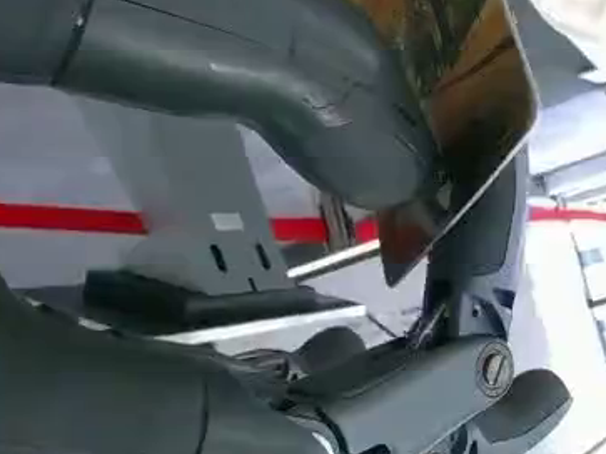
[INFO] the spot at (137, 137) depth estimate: 1.23 m.
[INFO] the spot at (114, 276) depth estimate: 1.22 m.
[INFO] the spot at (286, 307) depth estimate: 1.21 m.
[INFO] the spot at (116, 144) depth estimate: 1.27 m.
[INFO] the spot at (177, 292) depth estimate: 1.12 m.
